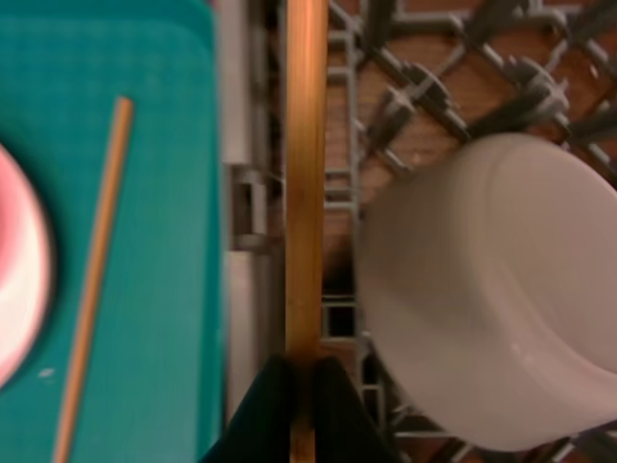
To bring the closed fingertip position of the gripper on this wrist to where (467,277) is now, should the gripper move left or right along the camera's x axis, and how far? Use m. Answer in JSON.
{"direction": "right", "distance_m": 0.046}

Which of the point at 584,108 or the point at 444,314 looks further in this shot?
the point at 584,108

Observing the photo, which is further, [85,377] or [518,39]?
[85,377]

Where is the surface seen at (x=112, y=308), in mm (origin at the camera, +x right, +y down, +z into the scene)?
(-115, 45, 243)

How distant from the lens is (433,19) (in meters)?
0.21

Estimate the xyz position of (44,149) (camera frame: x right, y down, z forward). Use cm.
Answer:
(-15.6, -4.8, 24.2)

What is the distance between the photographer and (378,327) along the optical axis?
141 mm

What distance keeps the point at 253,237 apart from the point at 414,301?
2.33 inches

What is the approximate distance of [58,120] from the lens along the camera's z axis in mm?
241

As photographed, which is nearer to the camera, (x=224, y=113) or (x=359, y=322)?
(x=224, y=113)

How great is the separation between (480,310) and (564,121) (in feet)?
0.51

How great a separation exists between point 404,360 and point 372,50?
160mm

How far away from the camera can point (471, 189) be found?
0.414 feet

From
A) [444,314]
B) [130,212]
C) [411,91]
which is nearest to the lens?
[444,314]

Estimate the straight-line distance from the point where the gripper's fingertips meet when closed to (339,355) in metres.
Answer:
0.14

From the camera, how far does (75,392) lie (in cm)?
24.5

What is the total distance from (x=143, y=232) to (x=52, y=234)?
5.6 cm

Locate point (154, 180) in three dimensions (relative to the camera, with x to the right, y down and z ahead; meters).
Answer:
(-0.089, -0.029, 0.239)

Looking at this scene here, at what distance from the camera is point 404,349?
0.442 ft

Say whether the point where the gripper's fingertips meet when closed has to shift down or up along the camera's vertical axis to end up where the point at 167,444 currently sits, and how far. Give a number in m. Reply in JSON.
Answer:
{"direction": "down", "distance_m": 0.091}

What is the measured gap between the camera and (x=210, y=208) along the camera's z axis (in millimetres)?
239

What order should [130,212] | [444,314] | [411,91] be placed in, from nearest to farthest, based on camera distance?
[444,314] < [411,91] < [130,212]

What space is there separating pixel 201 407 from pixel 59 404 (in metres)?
0.09

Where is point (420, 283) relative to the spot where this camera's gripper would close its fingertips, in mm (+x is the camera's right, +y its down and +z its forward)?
(37, -18, 34)

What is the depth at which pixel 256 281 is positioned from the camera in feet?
0.47

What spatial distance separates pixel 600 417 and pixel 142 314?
219 millimetres

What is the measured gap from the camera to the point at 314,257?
0.265 ft
